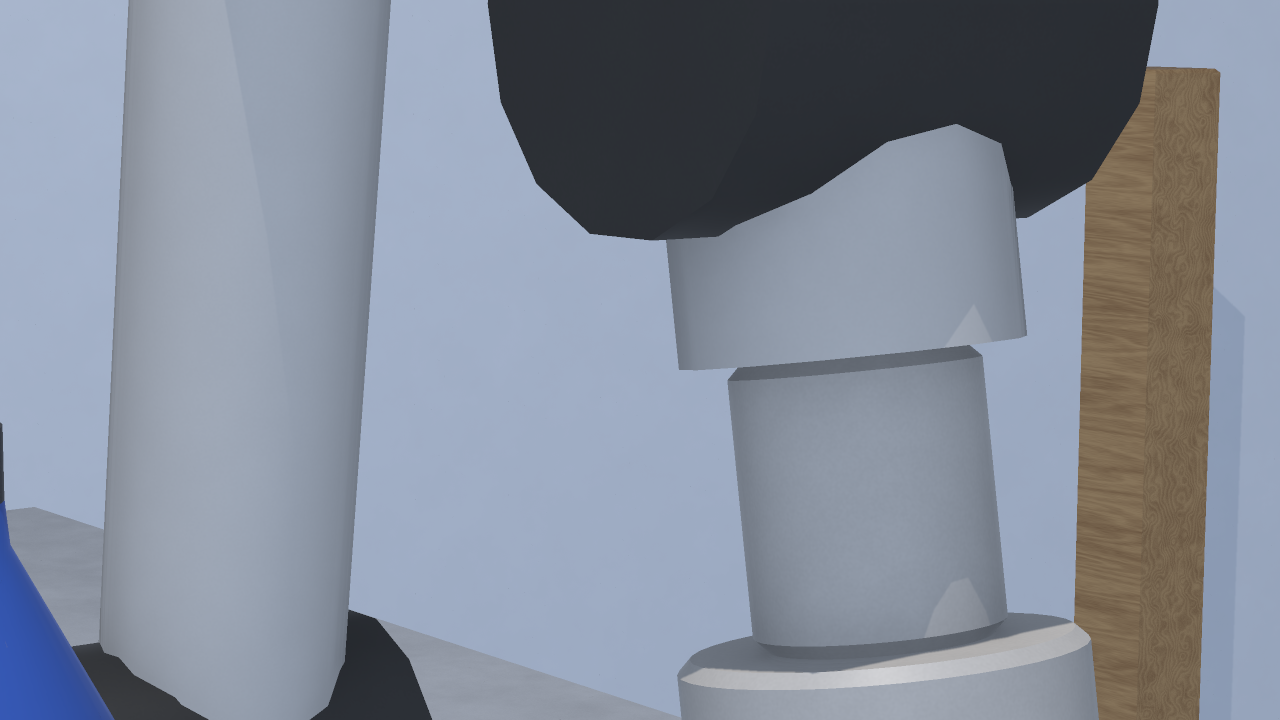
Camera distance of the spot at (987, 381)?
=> 10.2ft
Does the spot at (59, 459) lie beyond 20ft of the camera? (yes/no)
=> no
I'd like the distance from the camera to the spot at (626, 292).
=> 9.7ft
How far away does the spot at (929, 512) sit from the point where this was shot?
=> 1.7ft
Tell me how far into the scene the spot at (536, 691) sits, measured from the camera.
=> 5.3ft
